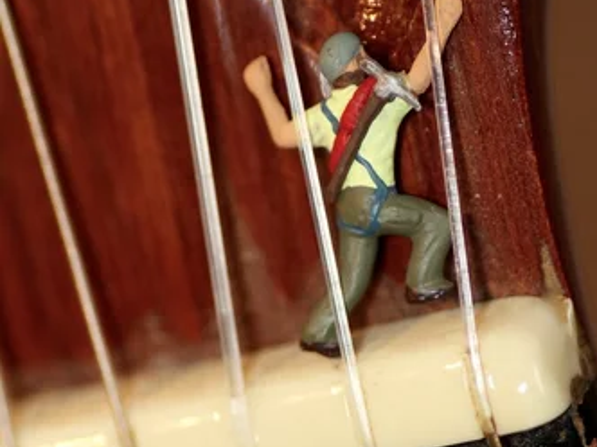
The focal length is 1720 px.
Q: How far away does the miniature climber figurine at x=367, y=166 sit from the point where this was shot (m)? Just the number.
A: 0.114
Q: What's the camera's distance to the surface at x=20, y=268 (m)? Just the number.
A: 0.121
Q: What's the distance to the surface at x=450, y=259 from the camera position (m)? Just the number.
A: 0.116
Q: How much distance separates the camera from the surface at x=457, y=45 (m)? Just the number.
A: 0.112
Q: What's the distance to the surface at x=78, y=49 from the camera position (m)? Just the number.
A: 0.117
